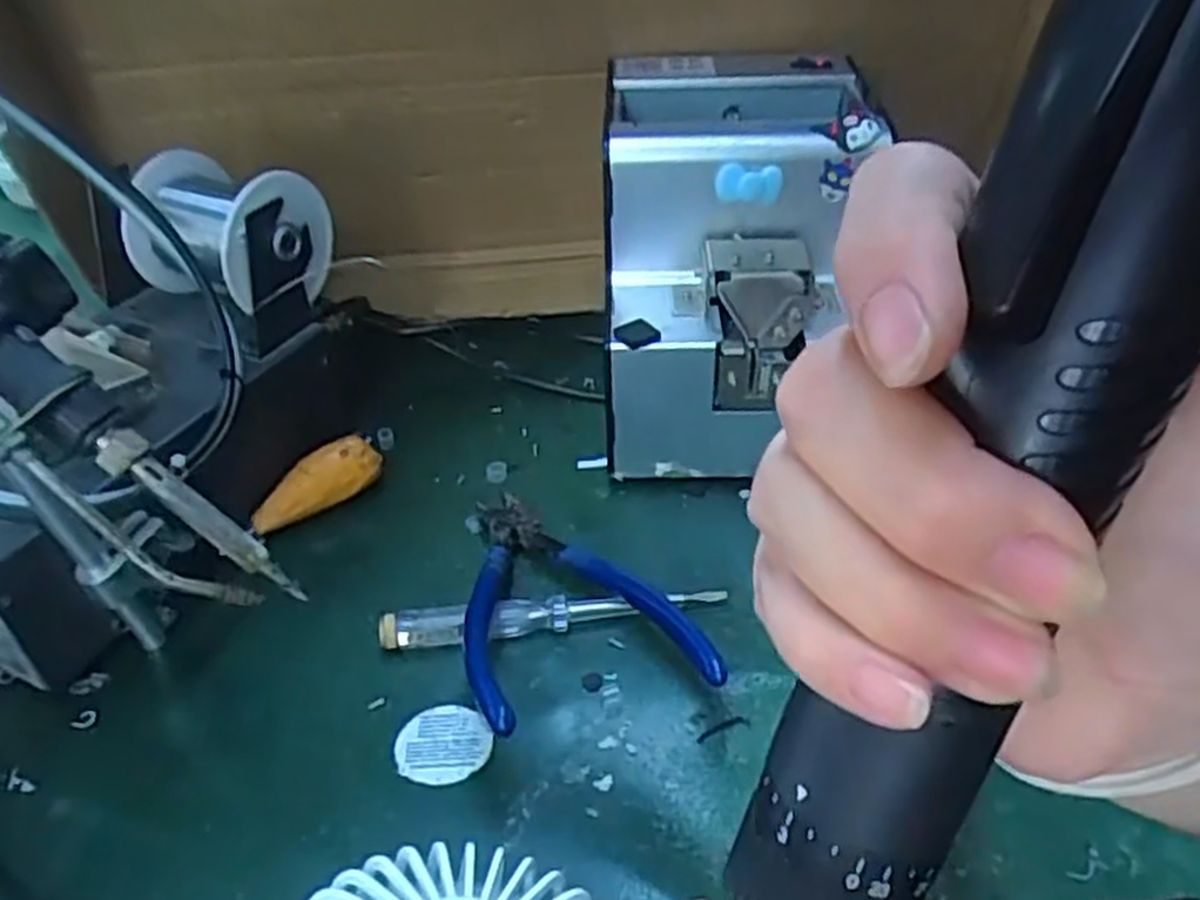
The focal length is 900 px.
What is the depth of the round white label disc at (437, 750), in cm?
32.8
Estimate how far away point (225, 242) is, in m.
0.385
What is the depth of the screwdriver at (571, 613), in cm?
36.5
